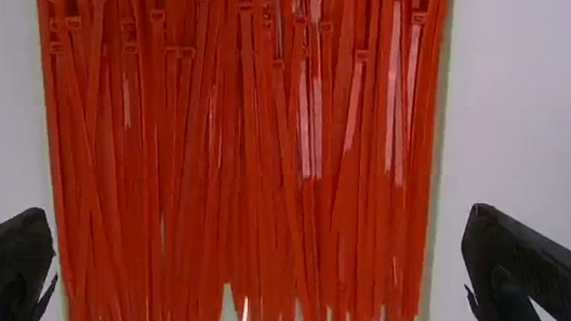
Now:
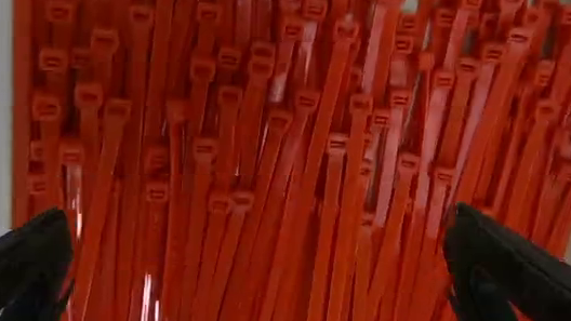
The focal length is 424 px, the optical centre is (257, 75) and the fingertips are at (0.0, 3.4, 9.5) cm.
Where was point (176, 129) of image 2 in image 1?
[137, 4]
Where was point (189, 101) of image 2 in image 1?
out of view
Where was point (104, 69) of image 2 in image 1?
out of view
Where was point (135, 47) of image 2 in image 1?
out of view
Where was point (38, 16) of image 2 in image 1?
out of view
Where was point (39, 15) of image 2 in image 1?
out of view
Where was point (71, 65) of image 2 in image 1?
out of view
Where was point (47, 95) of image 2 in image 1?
out of view
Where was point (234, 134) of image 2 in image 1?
[174, 6]
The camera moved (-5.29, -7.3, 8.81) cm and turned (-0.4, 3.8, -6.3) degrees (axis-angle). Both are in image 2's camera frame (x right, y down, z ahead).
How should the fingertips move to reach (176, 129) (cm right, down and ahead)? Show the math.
Same point in image 1: (137, 4)
Lens distortion: small
Without the rotation = (137, 4) rotated by (0.4, -3.8, 6.3) degrees = (115, -15)
Disparity in y = -15 - 129 = -144 px
Pixels from centre = -15 - 75 = -90 px
Depth = (focal length * move down - pixels from centre * move ahead) / disparity = (424 * (-7.3) - (-90) * 8.81) / (-144) = (-3095.2 - (-792.9)) / (-144) = -2302.3 / (-144) = 16.0 cm
Right of the camera = (x - centre x) * depth / focal length = (176 - 257) * 16.0 / 424 = -3.1 cm
Down from the camera = (y - centre y) * depth / focal length = (129 - 75) * 16.0 / 424 = 2.0 cm
From the fingertips = (right, down, depth) - fingertips = (-3.1, 2.0, 16.0) - (0.0, 3.4, 9.5) = (-3.1, -1.4, 6.5) cm
If I closed now, would that point be between the fingertips? no
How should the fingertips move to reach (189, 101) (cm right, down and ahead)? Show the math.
Same point in image 1: out of view, so can't triangulate
Depth by eye: about 16.2 cm
Right of the camera = (x - centre x) * depth / focal length = (189 - 257) * 16.2 / 424 = -2.6 cm
Down from the camera = (y - centre y) * depth / focal length = (101 - 75) * 16.2 / 424 = 1.0 cm
From the fingertips = (right, down, depth) - fingertips = (-2.6, 1.0, 16.2) - (0.0, 3.4, 9.5) = (-2.6, -2.4, 6.7) cm
If I closed now, would that point be between the fingertips? no
